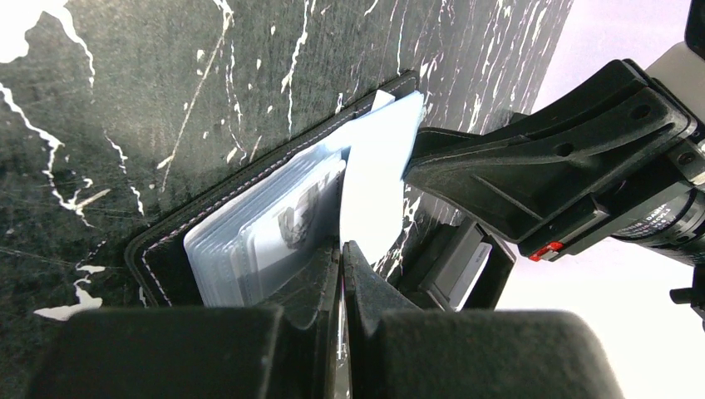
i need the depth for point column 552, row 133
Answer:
18.6 cm
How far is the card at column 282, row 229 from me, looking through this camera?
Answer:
12.1 cm
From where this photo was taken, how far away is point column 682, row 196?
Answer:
18.6 cm
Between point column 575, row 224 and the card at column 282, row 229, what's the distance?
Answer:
15.9 cm
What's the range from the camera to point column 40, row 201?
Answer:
7.2 cm
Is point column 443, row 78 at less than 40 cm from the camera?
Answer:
yes
